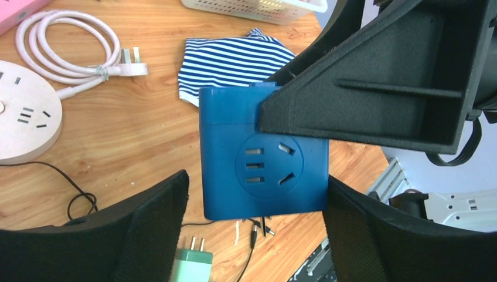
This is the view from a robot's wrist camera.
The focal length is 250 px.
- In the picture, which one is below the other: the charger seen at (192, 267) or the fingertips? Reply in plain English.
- In the picture, the charger seen at (192, 267) is below the fingertips.
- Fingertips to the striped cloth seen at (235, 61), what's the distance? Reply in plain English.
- roughly 331 millimetres
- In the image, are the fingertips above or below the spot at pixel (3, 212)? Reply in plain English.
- The fingertips appear above the spot at pixel (3, 212) in the image.
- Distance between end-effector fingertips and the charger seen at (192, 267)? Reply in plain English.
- 203 millimetres from the fingertips.
